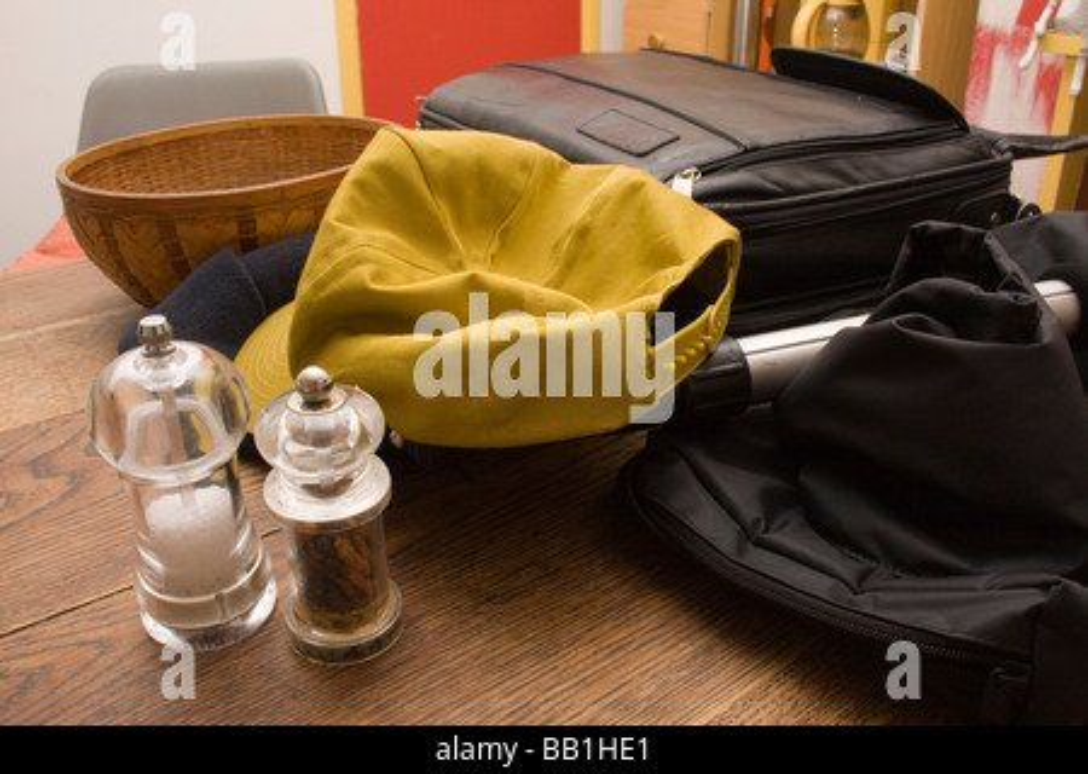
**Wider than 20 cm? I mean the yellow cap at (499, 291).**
no

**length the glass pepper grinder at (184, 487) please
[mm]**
145 mm

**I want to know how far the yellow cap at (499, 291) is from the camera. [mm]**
641 mm

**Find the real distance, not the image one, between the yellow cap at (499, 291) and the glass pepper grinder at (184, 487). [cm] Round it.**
17 cm

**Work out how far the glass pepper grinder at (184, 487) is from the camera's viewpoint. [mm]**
583 mm

